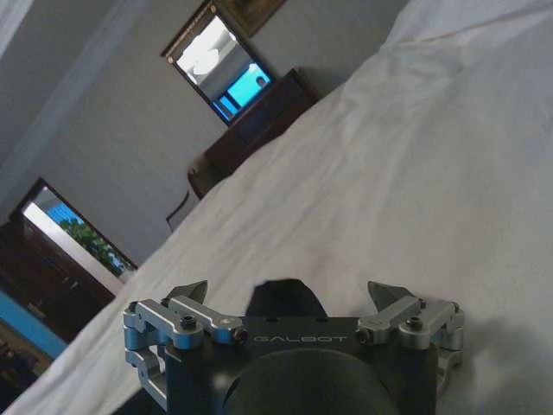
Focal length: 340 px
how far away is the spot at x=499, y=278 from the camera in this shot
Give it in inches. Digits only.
5.9

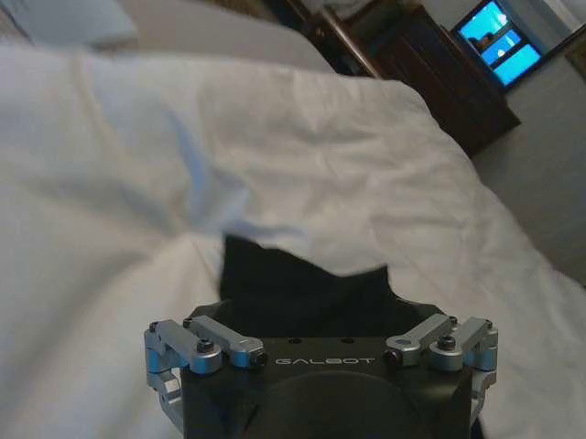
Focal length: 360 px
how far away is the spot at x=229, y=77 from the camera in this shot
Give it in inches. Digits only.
15.4

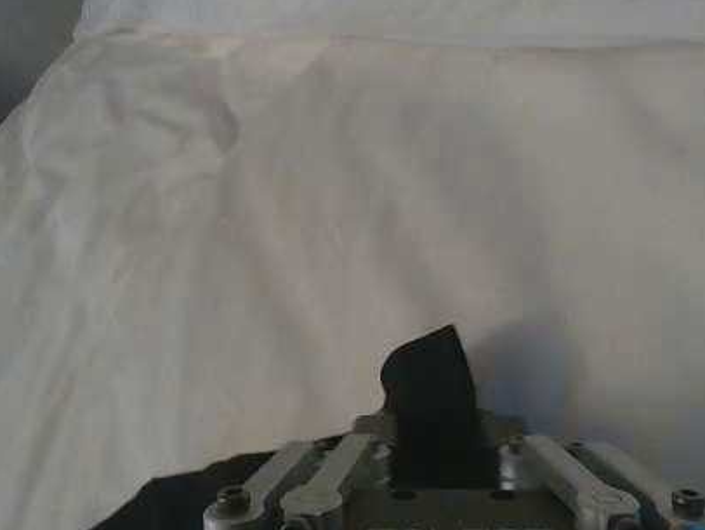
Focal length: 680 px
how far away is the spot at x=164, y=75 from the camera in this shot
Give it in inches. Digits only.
28.8

